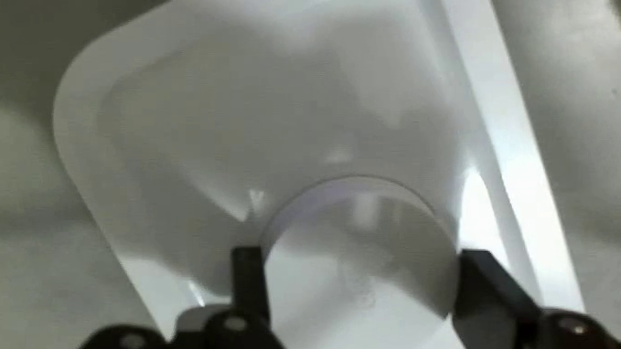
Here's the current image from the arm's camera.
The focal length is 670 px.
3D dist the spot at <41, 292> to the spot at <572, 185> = 20 cm
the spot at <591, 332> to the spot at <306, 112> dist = 8 cm
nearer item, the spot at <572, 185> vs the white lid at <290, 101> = The white lid at <290, 101>
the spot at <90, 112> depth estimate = 16 cm
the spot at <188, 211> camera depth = 17 cm
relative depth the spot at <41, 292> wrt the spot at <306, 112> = 9 cm
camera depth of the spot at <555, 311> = 13 cm
